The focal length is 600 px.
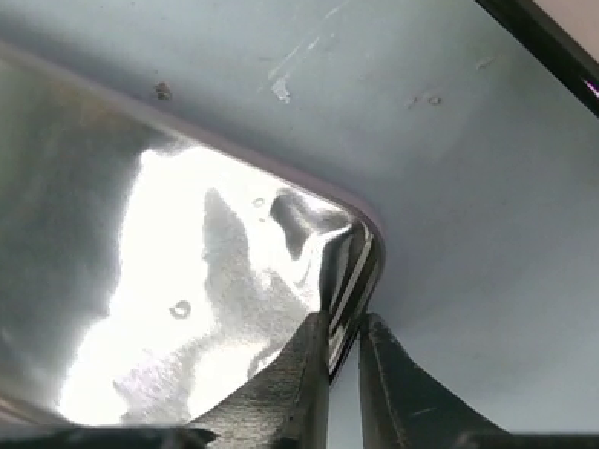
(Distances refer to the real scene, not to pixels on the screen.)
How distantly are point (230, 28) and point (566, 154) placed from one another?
0.076 metres

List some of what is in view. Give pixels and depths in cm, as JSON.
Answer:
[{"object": "flat shiny silver metal lid", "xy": [81, 238], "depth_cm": 15.5}]

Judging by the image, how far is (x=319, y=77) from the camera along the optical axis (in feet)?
0.429

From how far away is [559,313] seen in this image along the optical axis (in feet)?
0.446

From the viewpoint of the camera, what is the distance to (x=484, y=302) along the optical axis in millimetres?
140

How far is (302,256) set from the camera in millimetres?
144

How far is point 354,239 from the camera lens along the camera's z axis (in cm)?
13.8

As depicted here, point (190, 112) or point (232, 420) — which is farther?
point (190, 112)

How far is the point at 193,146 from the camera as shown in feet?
0.462

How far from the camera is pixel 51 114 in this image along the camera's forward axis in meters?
0.146

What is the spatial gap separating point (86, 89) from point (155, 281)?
4.8cm

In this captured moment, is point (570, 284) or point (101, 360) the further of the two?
point (101, 360)

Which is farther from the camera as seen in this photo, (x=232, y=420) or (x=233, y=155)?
(x=233, y=155)

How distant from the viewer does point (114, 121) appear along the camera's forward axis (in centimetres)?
14.3

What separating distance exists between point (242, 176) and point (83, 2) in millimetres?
51

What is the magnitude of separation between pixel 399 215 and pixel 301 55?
4.1 centimetres

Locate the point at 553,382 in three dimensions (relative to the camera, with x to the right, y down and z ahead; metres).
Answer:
(0.064, 0.039, 0.143)

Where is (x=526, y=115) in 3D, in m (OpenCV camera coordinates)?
(0.047, -0.023, 0.122)
